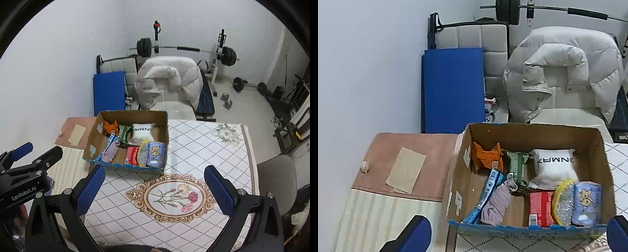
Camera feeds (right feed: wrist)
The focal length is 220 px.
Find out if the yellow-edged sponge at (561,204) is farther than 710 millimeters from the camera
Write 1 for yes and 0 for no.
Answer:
0
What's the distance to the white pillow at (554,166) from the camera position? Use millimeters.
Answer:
482 millimeters
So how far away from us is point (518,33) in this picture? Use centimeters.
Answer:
186.5 centimeters
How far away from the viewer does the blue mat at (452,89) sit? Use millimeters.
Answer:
1038 millimeters
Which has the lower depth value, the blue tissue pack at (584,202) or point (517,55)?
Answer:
the blue tissue pack at (584,202)
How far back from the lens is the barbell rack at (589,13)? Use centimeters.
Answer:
143.7 centimeters
